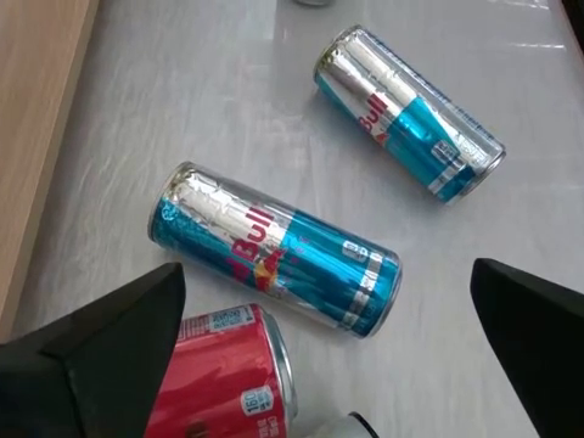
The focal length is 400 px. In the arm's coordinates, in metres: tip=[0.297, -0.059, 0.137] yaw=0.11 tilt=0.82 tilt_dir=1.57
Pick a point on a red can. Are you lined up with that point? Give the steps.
Red can: pixel (225, 366)
Where the gripper would land if lowered vertically: (292, 338)
Gap right in the image ≈ -0.030 m
Gap up in the image ≈ -0.013 m
Image right, in the arm's axes = (cos(yaw), sin(yaw)) = (cos(0.11), sin(0.11)) = (0.994, 0.110)
Image up, in the arm's axes = (-sin(yaw), cos(yaw)) = (-0.110, 0.994)
Move = gap right * image right + gap up * image up = -0.030 * (0.994, 0.110) + (-0.013) * (-0.110, 0.994) = (-0.028, -0.016) m
Target = tip + move = (0.297, -0.059) + (-0.028, -0.016) = (0.269, -0.075) m
Length of the move = sqrt((-0.028)^2 + (-0.016)^2) = 0.032 m
Lined up (within 0.02 m)? 0.032 >= 0.02, so no
